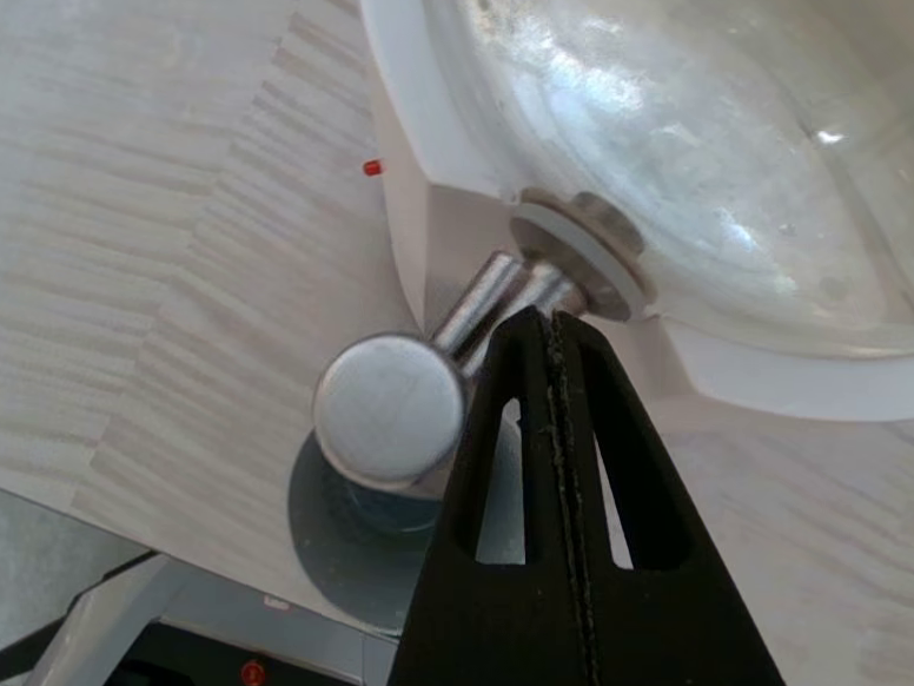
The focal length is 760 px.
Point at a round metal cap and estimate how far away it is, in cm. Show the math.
Position in the image: (391, 397)
Endpoints: (370, 485), (407, 336)
Apparent size = sqrt((407 - 370)^2 + (485 - 336)^2) = 154 px
Real size: about 2.2 cm
Distance = focal length * real size / apparent size = 760 * 2.2 / 154 = 10.9 cm
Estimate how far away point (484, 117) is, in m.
0.15
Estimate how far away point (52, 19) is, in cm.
38.0
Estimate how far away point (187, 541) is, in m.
0.37
